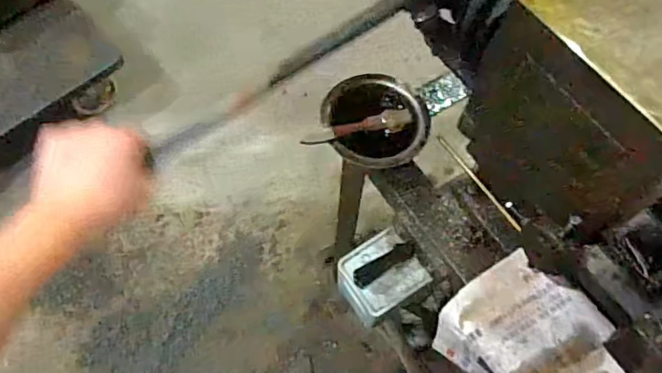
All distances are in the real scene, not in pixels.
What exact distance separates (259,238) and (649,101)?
44.52 inches

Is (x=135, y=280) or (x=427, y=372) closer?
(x=427, y=372)

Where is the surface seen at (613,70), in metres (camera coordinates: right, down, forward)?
(0.203, -0.083, 0.369)

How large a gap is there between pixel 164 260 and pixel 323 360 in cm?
49.8

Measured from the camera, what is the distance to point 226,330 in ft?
4.266

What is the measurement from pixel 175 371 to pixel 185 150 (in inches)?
26.34

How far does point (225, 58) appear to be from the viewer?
178.0 centimetres

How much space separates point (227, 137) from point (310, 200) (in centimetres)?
33.6

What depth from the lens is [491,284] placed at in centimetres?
59.8

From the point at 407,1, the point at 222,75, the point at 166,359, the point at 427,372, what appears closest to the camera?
the point at 407,1

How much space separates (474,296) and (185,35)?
4.705 ft

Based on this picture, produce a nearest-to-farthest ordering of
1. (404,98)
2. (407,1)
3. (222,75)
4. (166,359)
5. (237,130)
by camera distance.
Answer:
(407,1) < (404,98) < (166,359) < (237,130) < (222,75)

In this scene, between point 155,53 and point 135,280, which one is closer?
point 135,280

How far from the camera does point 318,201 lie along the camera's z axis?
1.490 metres

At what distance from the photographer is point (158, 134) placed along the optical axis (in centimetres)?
170.6

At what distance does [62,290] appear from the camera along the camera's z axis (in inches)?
51.69

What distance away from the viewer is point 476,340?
61.8cm

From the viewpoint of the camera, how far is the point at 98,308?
1.317m

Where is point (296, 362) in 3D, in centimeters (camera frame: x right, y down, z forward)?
(-8.7, 43.4, 127.1)

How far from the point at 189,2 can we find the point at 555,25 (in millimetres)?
1532

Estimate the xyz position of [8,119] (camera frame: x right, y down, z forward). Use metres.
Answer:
(-0.939, -0.195, 1.498)

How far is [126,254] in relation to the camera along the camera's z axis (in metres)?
1.393

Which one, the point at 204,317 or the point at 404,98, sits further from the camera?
the point at 204,317
